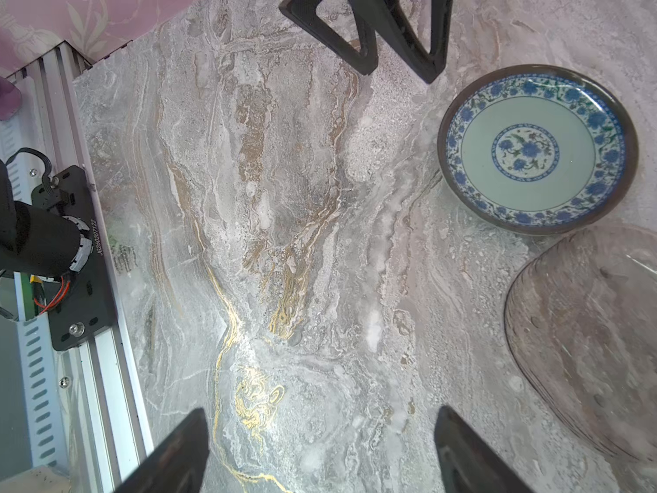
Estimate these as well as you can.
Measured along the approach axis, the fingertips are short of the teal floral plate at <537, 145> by 21.5cm.
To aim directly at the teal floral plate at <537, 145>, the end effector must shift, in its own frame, up.
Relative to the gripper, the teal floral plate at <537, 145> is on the right.
